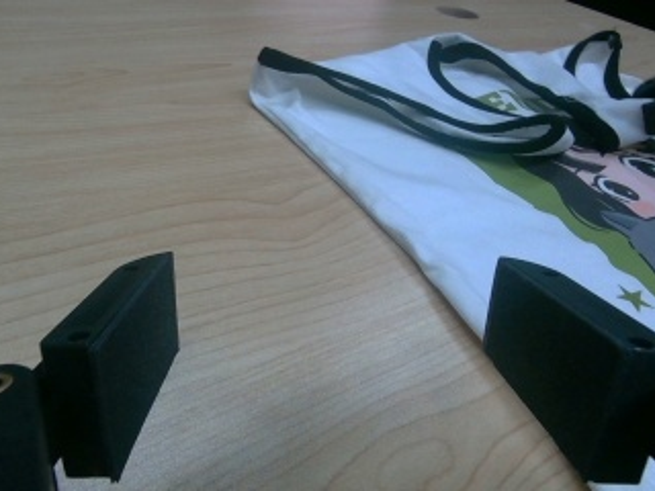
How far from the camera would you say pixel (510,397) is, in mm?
147 mm
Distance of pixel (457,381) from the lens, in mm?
148 mm
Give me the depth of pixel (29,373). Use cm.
6.0 cm
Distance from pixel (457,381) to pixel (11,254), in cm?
16.3 cm
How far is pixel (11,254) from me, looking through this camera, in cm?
15.2 cm
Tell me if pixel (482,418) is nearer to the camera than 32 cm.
Yep
